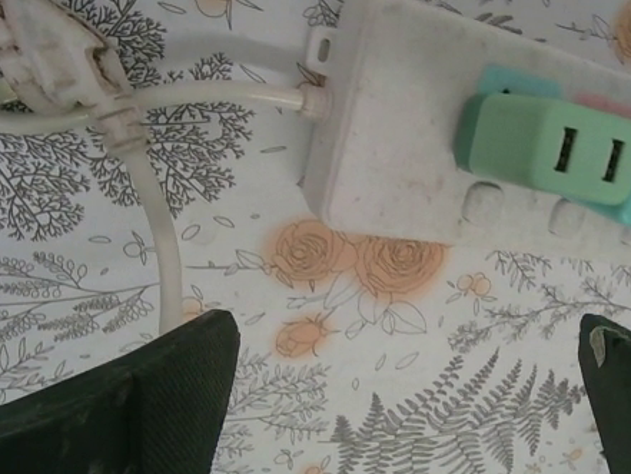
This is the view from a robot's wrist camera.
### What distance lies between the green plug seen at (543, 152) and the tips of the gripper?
6.0 cm

